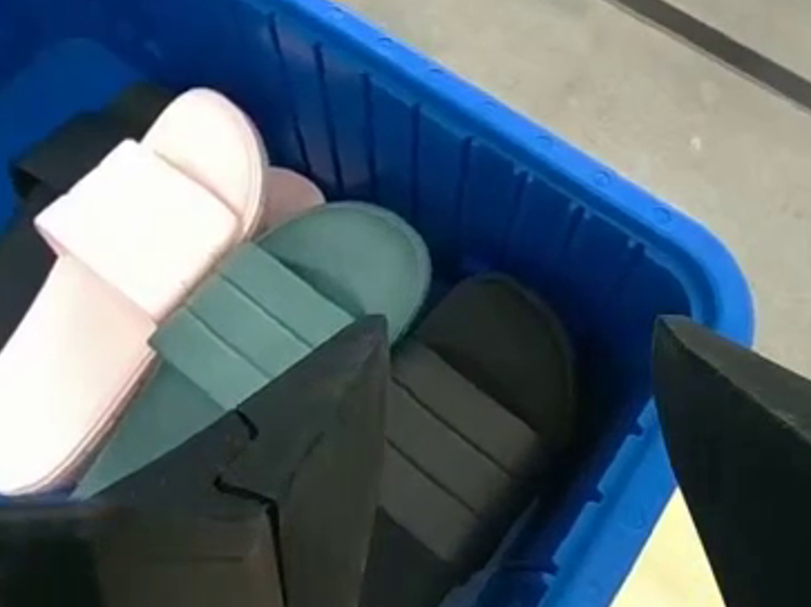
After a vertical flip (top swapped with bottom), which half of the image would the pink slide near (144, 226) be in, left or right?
left
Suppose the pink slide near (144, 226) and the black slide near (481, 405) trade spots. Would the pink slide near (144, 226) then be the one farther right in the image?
yes
